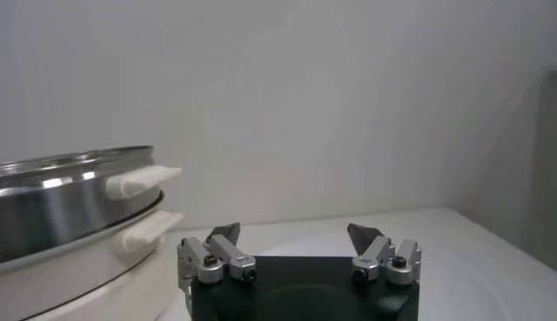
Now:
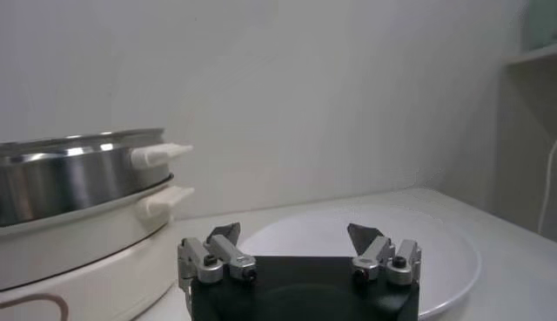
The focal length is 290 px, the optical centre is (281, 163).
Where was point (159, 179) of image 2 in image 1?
[145, 205]
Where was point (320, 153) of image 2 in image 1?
[330, 165]
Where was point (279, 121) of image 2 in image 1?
[287, 131]
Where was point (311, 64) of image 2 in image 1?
[322, 71]
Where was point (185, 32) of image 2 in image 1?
[190, 36]
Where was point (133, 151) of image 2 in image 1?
[108, 181]
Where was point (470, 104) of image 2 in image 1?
[501, 116]
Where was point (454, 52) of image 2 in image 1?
[485, 58]
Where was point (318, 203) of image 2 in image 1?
[327, 219]
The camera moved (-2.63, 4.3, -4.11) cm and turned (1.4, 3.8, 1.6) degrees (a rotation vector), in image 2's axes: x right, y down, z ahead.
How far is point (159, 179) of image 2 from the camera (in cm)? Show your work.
In image 1: (145, 205)
Lens distortion: small
With the camera's turn undone = (145, 205) rotated by (-1.4, -3.8, -1.6) degrees = (122, 218)
Shift in y = 218 - 179 = 39 px
Pixels from centre = 218 - 163 = 55 px
Depth = (focal length * move down - pixels from centre * move ahead) / shift = (290 * 4.3 - 55 * (-4.11)) / 39 = (1247 - (-226.05)) / 39 = 1473.05 / 39 = 37.8 cm
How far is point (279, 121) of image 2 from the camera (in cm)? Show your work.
In image 1: (287, 131)
Lens distortion: small
With the camera's turn undone = (287, 131) rotated by (-1.4, -3.8, -1.6) degrees = (267, 138)
Shift in y = 138 - 121 = 17 px
Pixels from centre = 138 - 163 = -25 px
Depth = (focal length * move down - pixels from centre * move ahead) / shift = (290 * 4.3 - (-25) * (-4.11)) / 17 = (1247 - 102.75) / 17 = 1144.25 / 17 = 67.3 cm
